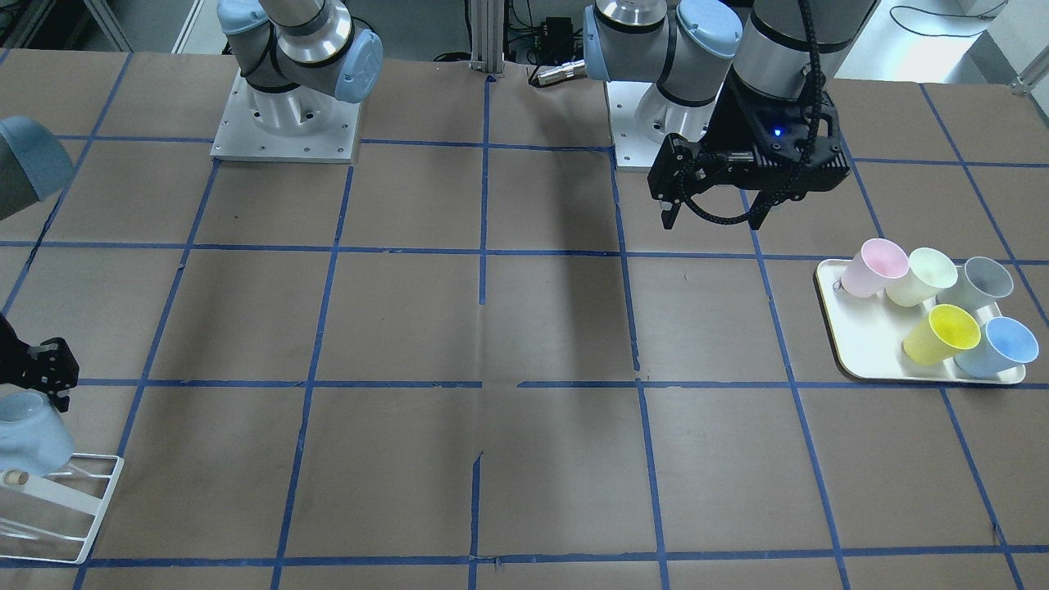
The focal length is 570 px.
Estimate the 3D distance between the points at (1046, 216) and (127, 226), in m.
1.646
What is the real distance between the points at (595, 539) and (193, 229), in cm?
81.3
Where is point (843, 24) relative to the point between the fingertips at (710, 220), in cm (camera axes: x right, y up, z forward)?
2.4, 10.4, -20.8
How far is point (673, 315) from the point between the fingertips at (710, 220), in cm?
35.6
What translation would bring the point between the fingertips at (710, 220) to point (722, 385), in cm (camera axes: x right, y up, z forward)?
10.6, -21.3, 27.3
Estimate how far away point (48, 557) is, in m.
0.710
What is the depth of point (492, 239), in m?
0.985
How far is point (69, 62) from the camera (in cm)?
115.1
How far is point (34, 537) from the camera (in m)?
0.709
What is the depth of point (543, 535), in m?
0.753
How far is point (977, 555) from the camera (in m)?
0.768
